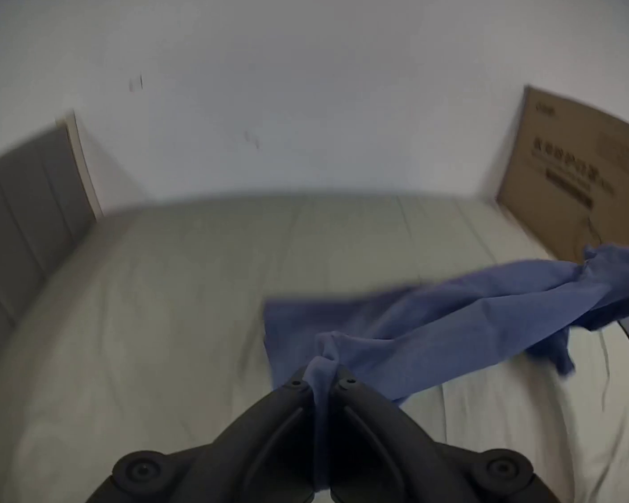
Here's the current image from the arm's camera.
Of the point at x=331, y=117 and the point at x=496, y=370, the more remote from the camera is the point at x=331, y=117.
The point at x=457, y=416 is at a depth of 0.24 metres.
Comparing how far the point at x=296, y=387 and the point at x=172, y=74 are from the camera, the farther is the point at x=172, y=74.
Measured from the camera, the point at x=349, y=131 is 0.67 metres away.
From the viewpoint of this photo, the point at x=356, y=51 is 0.53 metres away.
